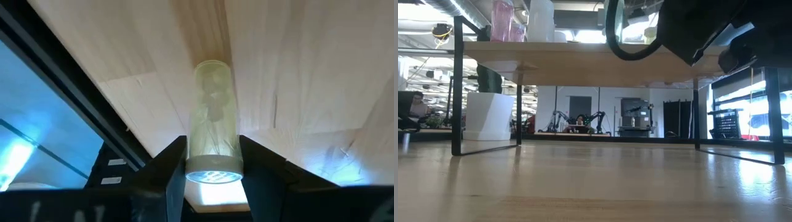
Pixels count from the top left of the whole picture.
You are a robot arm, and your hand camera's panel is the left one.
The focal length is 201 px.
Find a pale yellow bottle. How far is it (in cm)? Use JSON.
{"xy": [211, 111], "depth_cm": 9.6}
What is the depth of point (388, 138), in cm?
15.9
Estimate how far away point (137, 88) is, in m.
0.138
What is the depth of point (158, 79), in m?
0.129
